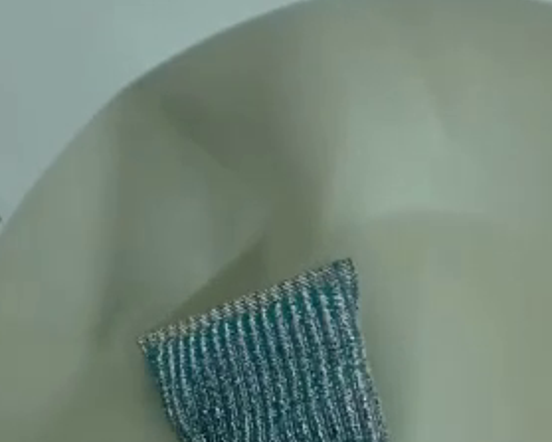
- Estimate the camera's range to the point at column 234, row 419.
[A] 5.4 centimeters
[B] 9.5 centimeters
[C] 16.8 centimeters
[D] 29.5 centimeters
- B
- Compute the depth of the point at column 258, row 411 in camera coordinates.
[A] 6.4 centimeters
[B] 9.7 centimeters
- B
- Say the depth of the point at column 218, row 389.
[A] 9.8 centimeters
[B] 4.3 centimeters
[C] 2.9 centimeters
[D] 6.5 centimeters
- A
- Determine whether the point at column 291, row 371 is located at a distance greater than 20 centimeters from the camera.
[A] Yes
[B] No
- B
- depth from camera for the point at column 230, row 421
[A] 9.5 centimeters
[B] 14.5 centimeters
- A
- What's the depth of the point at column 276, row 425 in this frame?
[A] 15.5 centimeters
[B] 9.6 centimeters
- B
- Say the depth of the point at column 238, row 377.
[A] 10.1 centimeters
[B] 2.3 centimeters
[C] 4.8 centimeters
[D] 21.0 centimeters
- A
